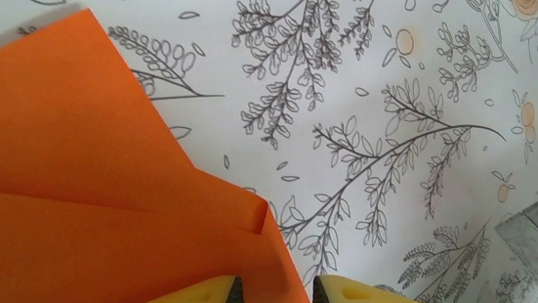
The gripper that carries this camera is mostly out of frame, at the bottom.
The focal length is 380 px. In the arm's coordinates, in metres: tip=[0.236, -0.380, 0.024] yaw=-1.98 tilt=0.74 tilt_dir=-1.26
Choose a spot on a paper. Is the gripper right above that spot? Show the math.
Paper: at (102, 239)
Spot straight below the gripper: (263, 283)
Offset right in the picture ≈ -0.040 m
Offset up in the picture ≈ 0.017 m
Picture right, in the arm's axes = (cos(yaw), sin(yaw)) = (cos(-1.98), sin(-1.98)) = (-0.398, -0.917)
Picture up, in the arm's axes = (-sin(yaw), cos(yaw)) = (0.917, -0.398)
Move = offset right * picture right + offset up * picture up = -0.040 * (-0.398, -0.917) + 0.017 * (0.917, -0.398) = (0.032, 0.030) m
New position = tip + move = (0.236, -0.380) + (0.032, 0.030) = (0.268, -0.350) m
Length of the move = sqrt(0.032^2 + 0.030^2) = 0.044 m
Lined up (within 0.02 m)? 0.044 >= 0.02, so no
